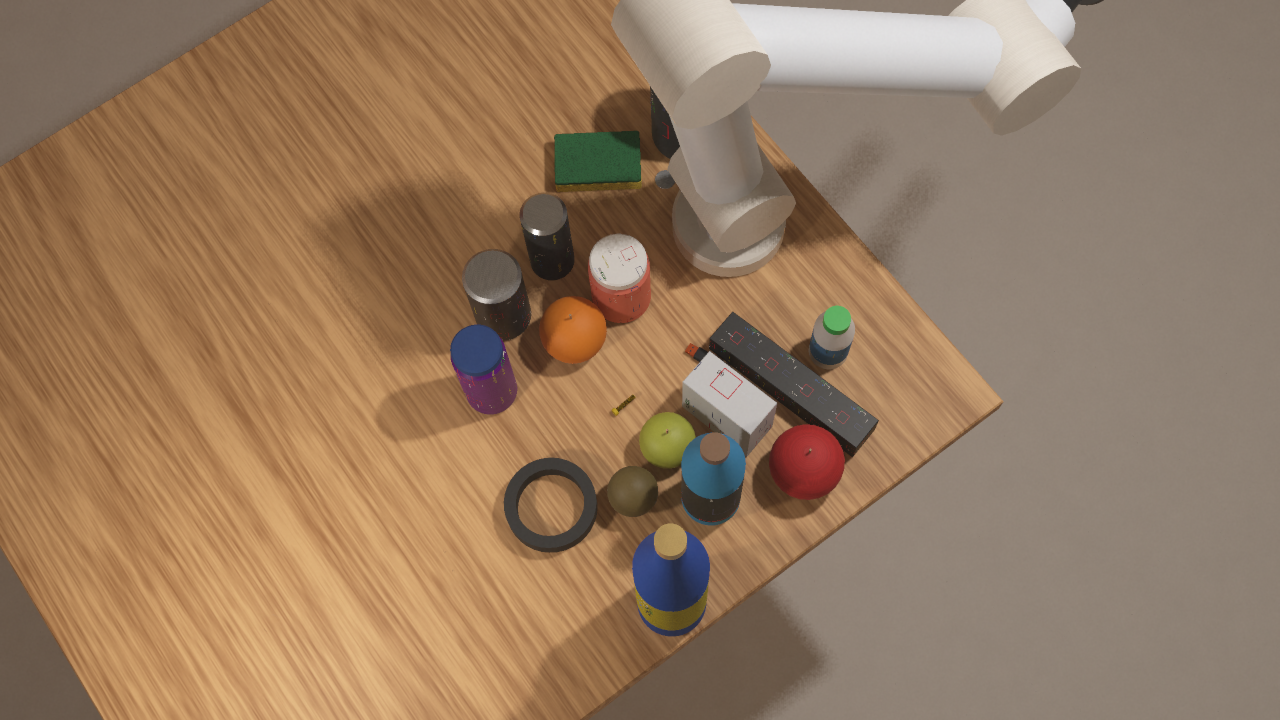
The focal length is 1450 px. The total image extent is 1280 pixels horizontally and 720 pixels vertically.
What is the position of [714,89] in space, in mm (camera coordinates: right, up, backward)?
(66, 240, -1288)

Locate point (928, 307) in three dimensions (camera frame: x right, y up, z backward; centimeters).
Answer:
(53.2, 9.7, -267.3)

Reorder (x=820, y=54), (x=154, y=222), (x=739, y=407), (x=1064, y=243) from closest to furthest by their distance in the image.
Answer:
(x=820, y=54), (x=739, y=407), (x=154, y=222), (x=1064, y=243)

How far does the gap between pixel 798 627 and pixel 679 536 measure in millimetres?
1231

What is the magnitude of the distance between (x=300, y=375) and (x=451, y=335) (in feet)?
0.594

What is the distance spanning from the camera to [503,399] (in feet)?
5.351

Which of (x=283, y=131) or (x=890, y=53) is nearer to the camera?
(x=890, y=53)

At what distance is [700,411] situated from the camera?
5.335 ft

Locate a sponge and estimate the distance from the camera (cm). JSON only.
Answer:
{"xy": [597, 161], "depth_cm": 174.8}

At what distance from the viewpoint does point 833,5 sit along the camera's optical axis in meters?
2.900

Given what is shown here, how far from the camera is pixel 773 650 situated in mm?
2465

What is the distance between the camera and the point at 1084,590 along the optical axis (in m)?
2.487

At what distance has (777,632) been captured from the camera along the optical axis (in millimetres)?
2475

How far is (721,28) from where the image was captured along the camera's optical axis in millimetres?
1265

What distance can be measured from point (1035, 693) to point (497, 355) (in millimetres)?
1332

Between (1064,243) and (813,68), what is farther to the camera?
(1064,243)

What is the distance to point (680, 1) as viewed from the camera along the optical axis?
127.2 cm

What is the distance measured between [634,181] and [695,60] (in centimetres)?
49.1

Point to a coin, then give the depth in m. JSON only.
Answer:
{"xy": [664, 180], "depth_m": 1.763}
